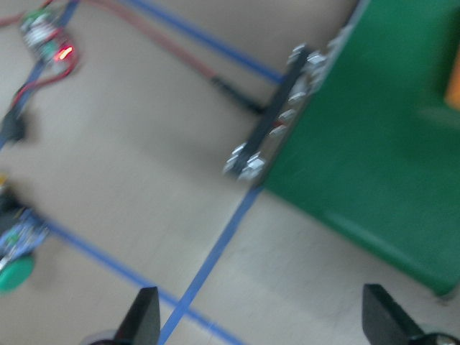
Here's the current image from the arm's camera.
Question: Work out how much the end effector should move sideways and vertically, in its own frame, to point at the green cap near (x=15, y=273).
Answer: The sideways and vertical offset from the gripper's axis to the green cap near (x=15, y=273) is 8.8 in left and 2.2 in down.

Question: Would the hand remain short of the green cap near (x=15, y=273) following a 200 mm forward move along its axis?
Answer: Nope

